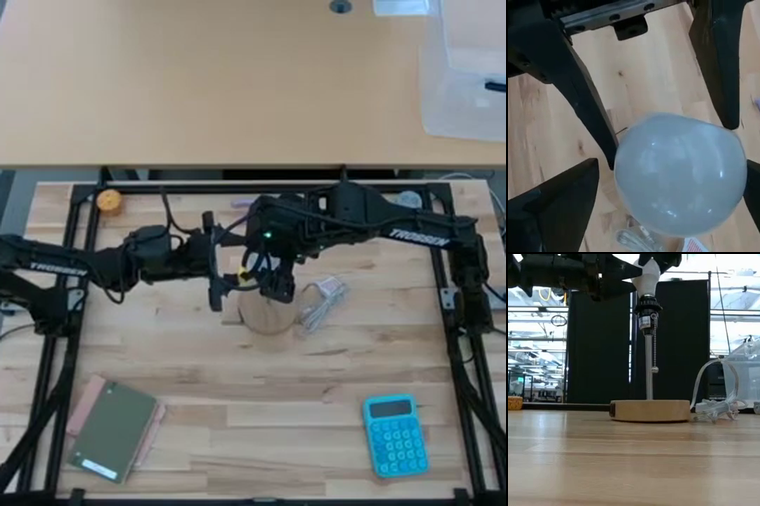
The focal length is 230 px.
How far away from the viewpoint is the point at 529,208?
61 mm

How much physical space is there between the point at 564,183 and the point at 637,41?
1.127ft

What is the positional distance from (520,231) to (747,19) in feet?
1.548

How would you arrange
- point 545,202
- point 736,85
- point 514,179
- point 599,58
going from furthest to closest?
point 599,58 → point 514,179 → point 736,85 → point 545,202

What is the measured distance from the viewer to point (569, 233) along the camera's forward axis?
0.076 metres

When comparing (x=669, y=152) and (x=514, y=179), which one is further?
(x=514, y=179)

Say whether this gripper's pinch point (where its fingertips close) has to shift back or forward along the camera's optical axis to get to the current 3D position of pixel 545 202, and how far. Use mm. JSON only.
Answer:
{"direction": "back", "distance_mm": 44}

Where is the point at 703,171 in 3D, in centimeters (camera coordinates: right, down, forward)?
(2.6, 1.7, 8.3)

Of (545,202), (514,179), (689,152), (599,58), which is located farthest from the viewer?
(599,58)

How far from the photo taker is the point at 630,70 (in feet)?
1.209

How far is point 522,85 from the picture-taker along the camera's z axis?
350 mm

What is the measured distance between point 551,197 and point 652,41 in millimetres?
357

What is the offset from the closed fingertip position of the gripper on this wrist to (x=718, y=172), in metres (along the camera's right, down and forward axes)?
(0.014, -0.001, -0.025)

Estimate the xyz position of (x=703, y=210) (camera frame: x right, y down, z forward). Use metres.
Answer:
(0.027, 0.033, 0.084)

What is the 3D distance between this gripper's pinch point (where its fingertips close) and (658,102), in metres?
0.256

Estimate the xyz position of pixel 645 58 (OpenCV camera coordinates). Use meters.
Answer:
(0.019, -0.112, 0.374)

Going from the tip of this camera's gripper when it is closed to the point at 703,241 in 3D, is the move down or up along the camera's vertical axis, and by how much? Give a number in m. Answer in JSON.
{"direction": "down", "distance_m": 0.146}

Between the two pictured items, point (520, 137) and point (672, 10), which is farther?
point (672, 10)

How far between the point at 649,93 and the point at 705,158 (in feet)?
0.932

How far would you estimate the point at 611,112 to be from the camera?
350 millimetres

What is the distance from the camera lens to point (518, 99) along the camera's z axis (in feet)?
1.141

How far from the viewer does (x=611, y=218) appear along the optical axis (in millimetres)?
320

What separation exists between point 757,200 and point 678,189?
1.28 inches

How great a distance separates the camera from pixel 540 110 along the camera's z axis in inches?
13.56

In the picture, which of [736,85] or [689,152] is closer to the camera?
[689,152]

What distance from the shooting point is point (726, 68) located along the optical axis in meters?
0.117

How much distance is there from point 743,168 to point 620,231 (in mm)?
267
